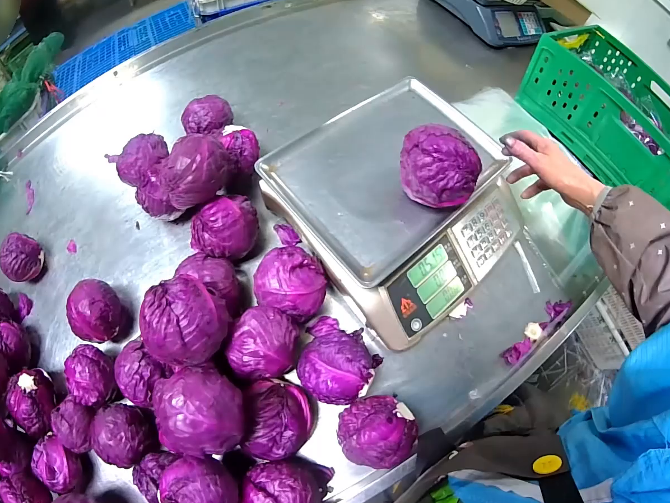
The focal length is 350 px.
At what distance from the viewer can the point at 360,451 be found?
0.36 metres

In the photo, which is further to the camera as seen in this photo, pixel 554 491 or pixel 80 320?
pixel 80 320

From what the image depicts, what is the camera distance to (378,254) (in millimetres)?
438

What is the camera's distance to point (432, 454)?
14.55 inches

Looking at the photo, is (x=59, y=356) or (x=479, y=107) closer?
(x=59, y=356)

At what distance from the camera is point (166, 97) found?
2.273ft

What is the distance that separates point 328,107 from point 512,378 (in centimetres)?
62.1

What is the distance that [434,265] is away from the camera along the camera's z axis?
1.600 feet

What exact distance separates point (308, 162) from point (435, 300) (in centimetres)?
27.8

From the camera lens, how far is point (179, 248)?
55.7cm

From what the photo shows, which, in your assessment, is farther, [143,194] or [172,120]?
[172,120]

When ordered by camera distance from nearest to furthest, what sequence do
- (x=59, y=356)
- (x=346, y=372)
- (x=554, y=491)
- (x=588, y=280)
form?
(x=554, y=491), (x=346, y=372), (x=59, y=356), (x=588, y=280)

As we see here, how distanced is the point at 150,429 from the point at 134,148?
46.7 cm

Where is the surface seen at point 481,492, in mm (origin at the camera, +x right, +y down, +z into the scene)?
(107, 180, 193)

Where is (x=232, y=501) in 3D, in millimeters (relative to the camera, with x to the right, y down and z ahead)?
(-128, 296, 317)

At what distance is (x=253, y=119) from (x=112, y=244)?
375 millimetres

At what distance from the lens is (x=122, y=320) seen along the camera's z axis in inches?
19.62

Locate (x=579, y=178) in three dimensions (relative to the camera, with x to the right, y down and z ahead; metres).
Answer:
(0.262, -0.082, 0.296)

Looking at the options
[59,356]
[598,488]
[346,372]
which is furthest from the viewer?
[59,356]

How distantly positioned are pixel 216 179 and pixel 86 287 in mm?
271

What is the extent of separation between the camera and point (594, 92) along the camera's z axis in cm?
51.6

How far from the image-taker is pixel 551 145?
33.6 centimetres

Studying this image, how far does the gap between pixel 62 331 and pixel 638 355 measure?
837 mm
